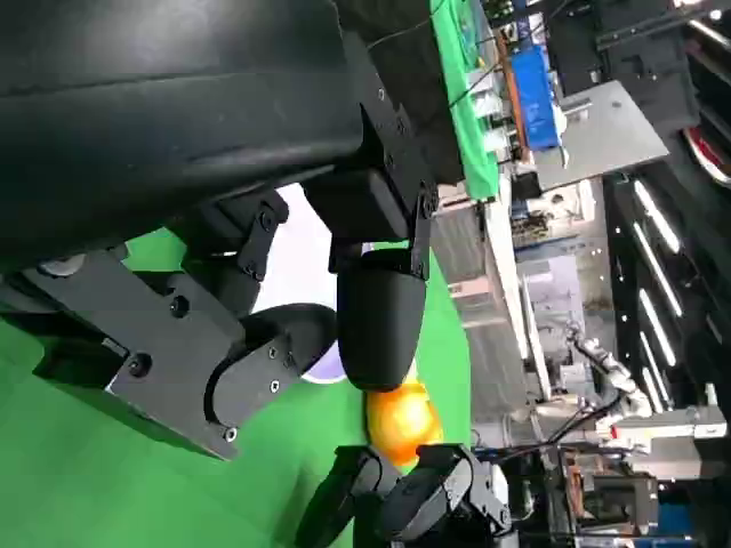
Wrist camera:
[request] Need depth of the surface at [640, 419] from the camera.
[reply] 2208 mm
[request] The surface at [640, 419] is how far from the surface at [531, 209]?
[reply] 4313 mm
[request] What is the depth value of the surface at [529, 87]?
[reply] 1083 mm
